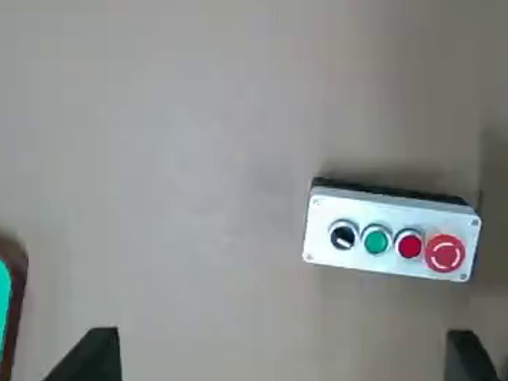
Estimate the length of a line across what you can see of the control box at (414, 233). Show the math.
Actual size ≈ 17.0 cm
Endpoints: (307, 219), (477, 242)
Size in the image = sqrt((477 - 307)^2 + (242 - 219)^2) = 172 px
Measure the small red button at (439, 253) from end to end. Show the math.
Actual size ≈ 3.9 cm
Endpoints: (425, 253), (465, 253)
Size in the image = 465 - 425 = 40 px
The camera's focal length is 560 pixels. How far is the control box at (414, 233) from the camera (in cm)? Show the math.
Distance from the camera = focal length * actual size / size in the image = 560 * 17.0 / 172 = 55.3 cm
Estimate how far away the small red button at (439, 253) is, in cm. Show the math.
Distance from the camera = focal length * actual size / size in the image = 560 * 3.9 / 40 = 54.6 cm
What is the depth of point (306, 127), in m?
0.590
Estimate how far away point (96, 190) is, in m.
0.605
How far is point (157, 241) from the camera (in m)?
0.618
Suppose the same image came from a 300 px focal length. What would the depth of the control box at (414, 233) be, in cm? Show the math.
Distance from the camera = focal length * actual size / size in the image = 300 * 17.0 / 172 = 29.7 cm
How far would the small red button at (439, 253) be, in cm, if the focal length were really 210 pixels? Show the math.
Distance from the camera = focal length * actual size / size in the image = 210 * 3.9 / 40 = 20.5 cm
